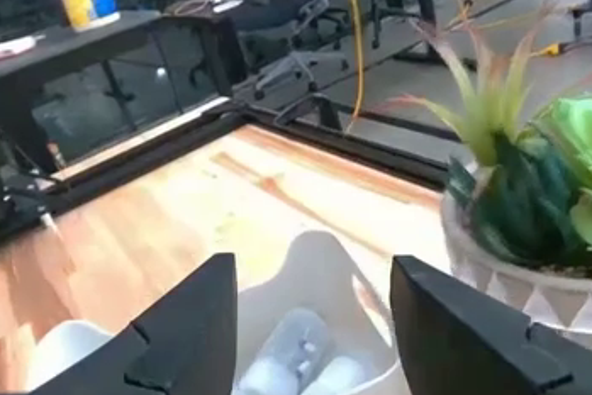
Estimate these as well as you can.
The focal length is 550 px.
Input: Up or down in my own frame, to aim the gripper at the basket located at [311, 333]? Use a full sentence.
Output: For pointing at the basket located at [311, 333], the required vertical shift in the gripper frame is down.
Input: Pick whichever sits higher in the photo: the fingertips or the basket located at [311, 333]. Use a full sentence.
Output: In the photo, the fingertips appear higher than the basket located at [311, 333].
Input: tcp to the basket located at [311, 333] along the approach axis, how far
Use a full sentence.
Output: The along-axis distance from the fingertips to the basket located at [311, 333] works out to 20.3 cm.
